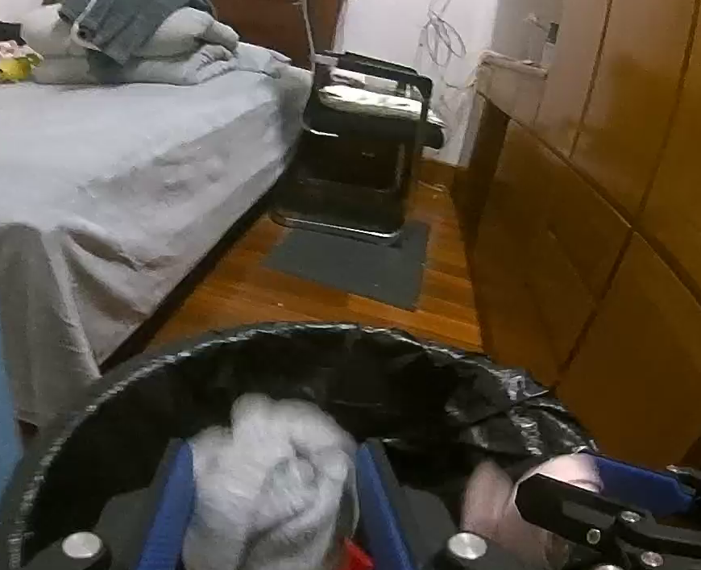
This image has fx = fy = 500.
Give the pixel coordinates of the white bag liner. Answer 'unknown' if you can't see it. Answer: unknown
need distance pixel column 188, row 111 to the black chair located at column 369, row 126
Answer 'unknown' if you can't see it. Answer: 643 millimeters.
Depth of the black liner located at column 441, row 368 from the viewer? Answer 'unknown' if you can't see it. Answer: 327 millimeters.
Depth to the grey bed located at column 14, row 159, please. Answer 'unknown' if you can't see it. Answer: 690 millimeters.
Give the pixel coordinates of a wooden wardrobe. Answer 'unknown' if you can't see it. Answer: column 675, row 126
